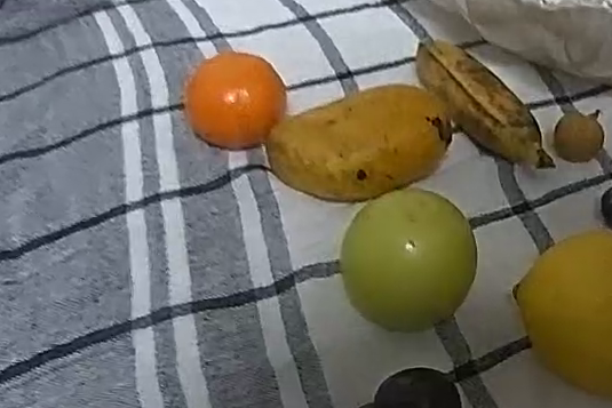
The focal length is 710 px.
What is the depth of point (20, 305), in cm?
25.1
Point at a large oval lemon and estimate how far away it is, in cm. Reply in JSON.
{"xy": [609, 314], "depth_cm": 20.8}
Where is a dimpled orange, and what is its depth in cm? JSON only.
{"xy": [235, 98], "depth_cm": 29.5}
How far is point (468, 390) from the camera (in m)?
0.24
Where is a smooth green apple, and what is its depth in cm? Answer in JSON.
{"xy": [407, 258], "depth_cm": 23.2}
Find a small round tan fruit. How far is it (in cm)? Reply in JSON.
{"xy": [578, 135], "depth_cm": 31.0}
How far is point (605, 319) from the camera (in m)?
0.21
